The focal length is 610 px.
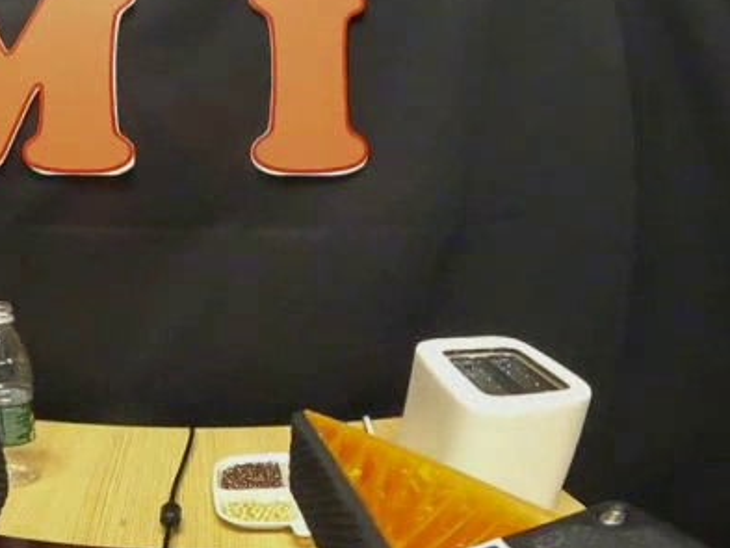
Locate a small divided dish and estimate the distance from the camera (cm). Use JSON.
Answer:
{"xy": [257, 485], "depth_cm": 51.0}

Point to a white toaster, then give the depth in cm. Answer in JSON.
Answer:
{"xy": [493, 411], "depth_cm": 38.1}

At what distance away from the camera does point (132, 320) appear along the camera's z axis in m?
0.679

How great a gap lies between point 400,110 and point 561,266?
0.304 metres

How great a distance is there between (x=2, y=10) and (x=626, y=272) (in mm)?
895

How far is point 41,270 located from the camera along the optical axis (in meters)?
0.647

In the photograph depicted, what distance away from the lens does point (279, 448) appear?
2.020 ft

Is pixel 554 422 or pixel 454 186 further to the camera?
pixel 454 186

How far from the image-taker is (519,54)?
711mm

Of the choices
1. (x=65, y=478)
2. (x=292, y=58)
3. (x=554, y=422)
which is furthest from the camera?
(x=292, y=58)

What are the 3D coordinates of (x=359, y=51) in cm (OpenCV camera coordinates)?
(0.7, -28.6, 66.8)

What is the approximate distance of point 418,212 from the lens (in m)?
0.716

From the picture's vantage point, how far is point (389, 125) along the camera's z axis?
691 millimetres

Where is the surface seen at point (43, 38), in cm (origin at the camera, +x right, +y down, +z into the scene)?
(-35.8, -31.7, 59.1)

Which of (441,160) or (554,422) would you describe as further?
(441,160)

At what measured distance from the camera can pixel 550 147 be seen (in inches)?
29.05

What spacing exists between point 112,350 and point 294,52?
1.483 ft

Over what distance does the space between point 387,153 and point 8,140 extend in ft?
1.468

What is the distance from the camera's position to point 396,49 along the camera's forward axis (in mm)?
677
